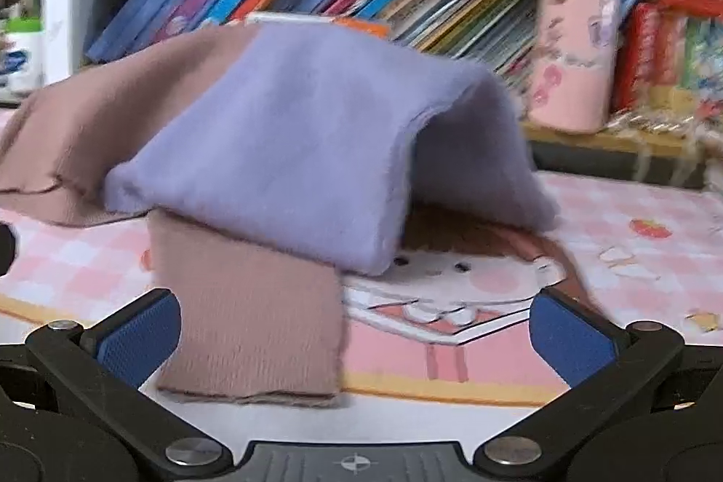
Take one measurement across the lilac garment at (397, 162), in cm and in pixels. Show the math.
Real size ≈ 25.4 cm
Opposite edges: (187, 108), (550, 202)
Apparent size = √((550 - 187)² + (202 - 108)²) = 375 px
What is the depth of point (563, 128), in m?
0.51
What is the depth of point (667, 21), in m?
0.57
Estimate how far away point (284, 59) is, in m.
0.34
